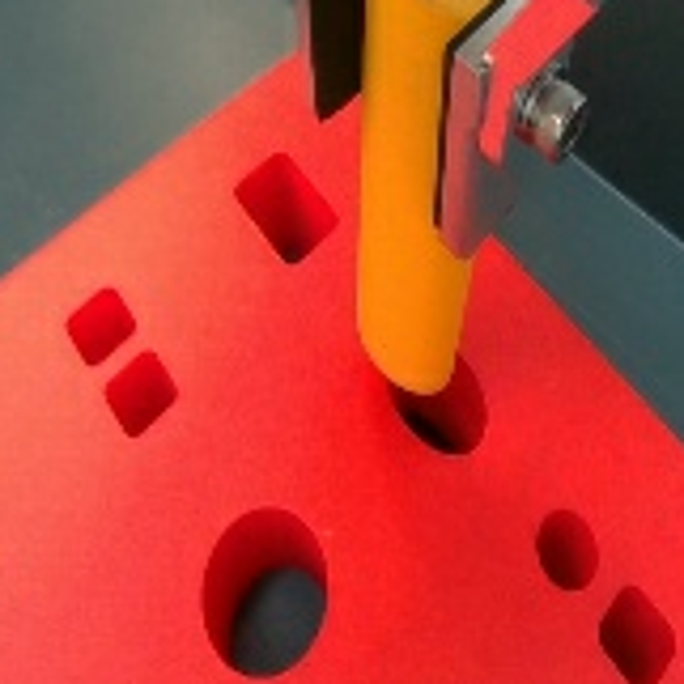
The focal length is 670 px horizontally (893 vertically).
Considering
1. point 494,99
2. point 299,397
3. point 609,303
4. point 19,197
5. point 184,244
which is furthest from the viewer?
point 19,197

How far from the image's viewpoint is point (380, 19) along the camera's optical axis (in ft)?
0.421

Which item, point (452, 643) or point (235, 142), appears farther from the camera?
point (235, 142)

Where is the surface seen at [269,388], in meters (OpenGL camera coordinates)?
(-0.023, -0.011, -0.216)

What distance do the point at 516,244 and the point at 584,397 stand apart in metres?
0.094

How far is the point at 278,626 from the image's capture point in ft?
0.774

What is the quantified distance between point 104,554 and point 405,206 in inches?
4.62

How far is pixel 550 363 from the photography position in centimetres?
21.7

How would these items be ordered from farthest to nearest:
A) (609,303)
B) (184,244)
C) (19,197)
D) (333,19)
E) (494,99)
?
(19,197)
(609,303)
(184,244)
(333,19)
(494,99)

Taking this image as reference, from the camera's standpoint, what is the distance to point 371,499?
0.663 ft

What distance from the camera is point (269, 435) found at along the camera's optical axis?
0.210 meters

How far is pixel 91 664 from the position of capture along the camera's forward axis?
0.187 metres

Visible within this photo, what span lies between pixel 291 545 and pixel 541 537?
81 mm

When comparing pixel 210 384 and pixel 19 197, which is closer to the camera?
pixel 210 384

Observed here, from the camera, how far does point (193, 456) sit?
0.208m

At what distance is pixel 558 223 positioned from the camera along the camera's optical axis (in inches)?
11.73

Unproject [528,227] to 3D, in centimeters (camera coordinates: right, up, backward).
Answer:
(8.5, 3.9, -29.7)

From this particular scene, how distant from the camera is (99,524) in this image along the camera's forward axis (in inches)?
7.90

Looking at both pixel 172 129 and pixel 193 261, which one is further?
pixel 172 129

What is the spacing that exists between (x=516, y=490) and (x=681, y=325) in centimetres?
12.6

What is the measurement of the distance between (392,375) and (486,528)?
44 mm

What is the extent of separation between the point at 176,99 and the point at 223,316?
0.454 feet

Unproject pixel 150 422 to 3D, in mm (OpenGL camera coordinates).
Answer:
(-67, -21, -237)
